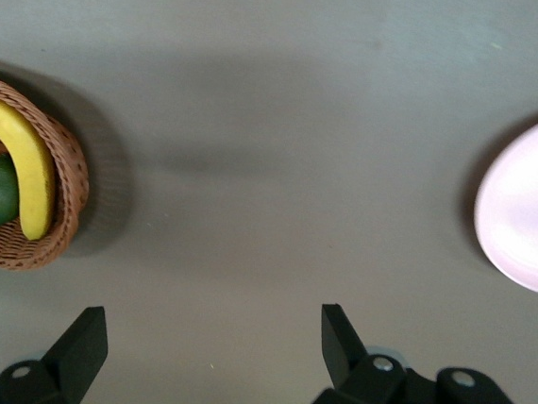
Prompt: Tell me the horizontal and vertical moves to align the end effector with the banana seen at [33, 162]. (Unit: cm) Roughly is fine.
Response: 22 left, 5 up

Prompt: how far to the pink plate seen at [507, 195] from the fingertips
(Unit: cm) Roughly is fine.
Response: 35

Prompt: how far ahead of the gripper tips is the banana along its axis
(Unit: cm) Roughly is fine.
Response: 27

